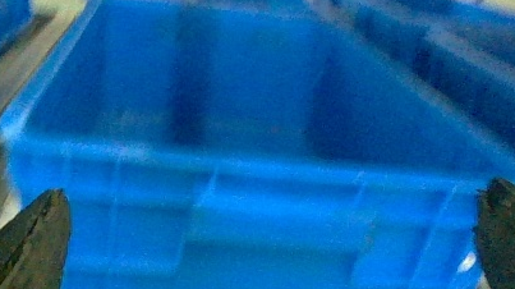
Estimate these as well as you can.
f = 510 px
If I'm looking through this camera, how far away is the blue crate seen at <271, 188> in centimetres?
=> 27.7
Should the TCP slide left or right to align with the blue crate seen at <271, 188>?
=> right
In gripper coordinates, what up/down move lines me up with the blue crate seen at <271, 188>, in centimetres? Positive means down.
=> 10.0
